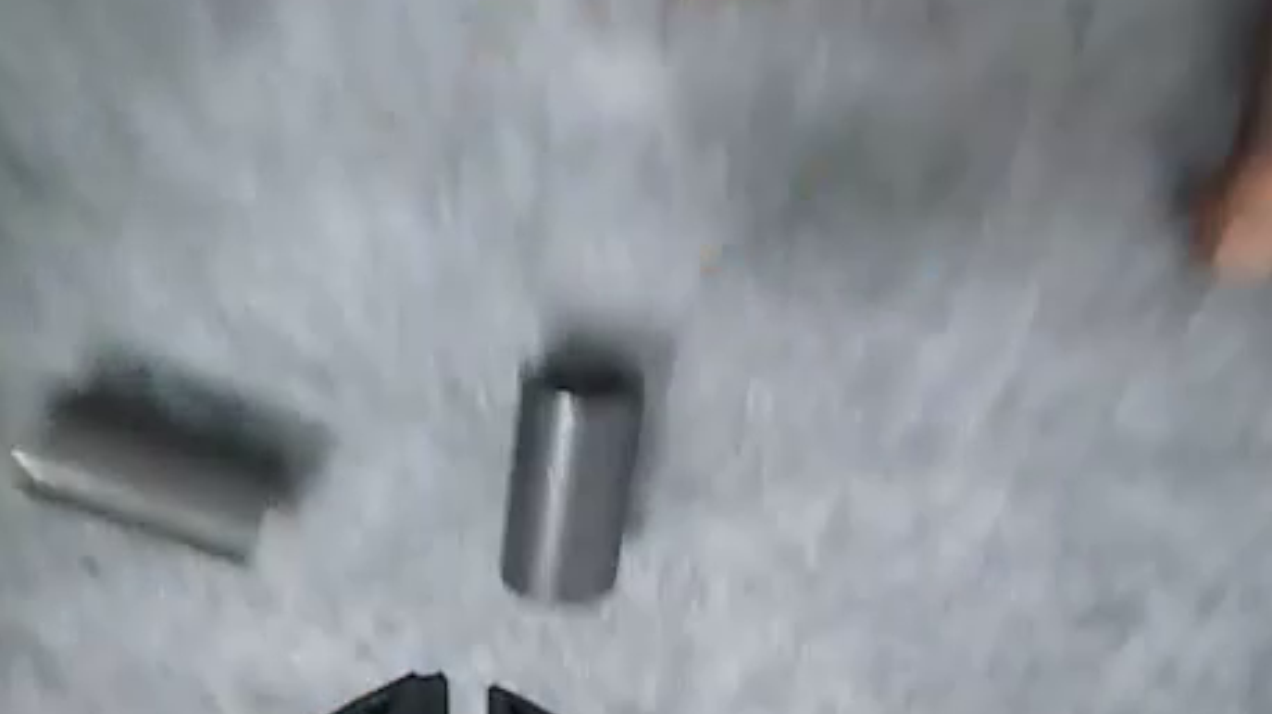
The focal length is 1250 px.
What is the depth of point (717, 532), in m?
0.197
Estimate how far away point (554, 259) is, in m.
0.175
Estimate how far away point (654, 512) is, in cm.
19.5
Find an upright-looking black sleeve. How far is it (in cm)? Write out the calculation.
Pixel: (573, 482)
Opposite edges: (558, 604), (592, 331)
Apparent size = sqrt((592 - 558)^2 + (604 - 331)^2) = 275 px
Real size: about 4.0 cm
Distance from the camera = focal length * real size / apparent size = 1250 * 4.0 / 275 = 18.2 cm
